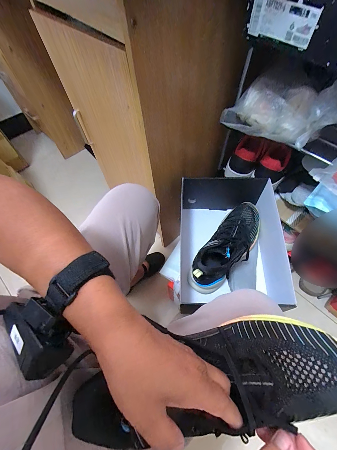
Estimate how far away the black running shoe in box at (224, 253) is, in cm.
52.7
